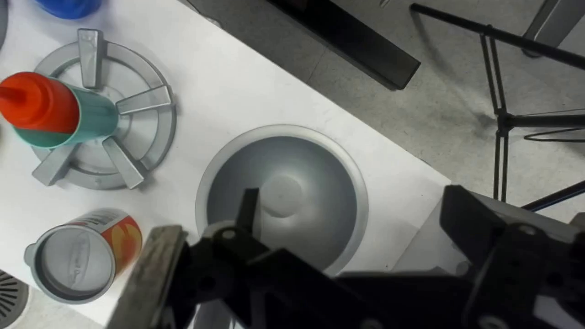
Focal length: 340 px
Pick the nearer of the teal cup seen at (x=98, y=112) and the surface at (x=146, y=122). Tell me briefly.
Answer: Should be the teal cup seen at (x=98, y=112).
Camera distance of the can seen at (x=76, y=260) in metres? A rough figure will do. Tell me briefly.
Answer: Depth: 0.27 meters.
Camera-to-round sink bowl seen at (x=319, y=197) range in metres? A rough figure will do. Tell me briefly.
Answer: Roughly 0.34 meters from the viewpoint.
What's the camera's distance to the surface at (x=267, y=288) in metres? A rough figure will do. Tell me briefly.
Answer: Approximately 0.09 meters.
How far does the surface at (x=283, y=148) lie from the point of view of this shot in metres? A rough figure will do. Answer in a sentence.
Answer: It's about 0.33 meters away.
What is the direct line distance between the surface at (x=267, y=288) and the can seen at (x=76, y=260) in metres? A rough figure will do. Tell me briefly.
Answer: Approximately 0.26 meters.
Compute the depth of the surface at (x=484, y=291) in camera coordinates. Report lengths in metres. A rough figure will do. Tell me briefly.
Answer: 0.08 meters or so.
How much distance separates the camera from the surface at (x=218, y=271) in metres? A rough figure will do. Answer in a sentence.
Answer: Its depth is about 0.11 meters.
